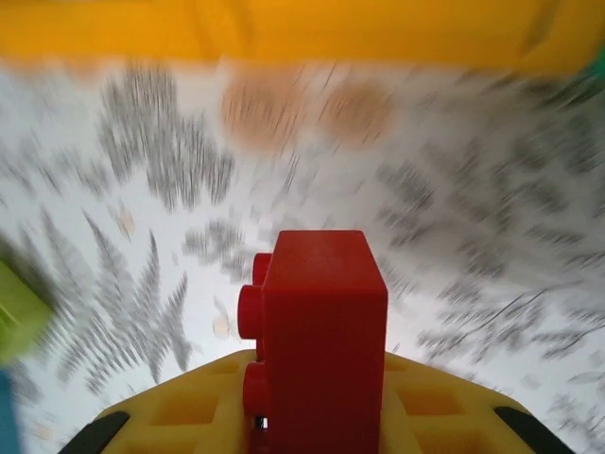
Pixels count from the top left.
The camera depth at the held brick at x=321, y=322 is 6.2 centimeters.
The camera depth at the spot at pixel x=116, y=29 is 13.8 centimeters.
The camera depth at the spot at pixel x=162, y=355 is 18.9 centimeters.
The camera depth at the spot at pixel x=445, y=23 is 10.5 centimeters.
The camera depth at the spot at pixel x=29, y=20 is 14.7 centimeters.
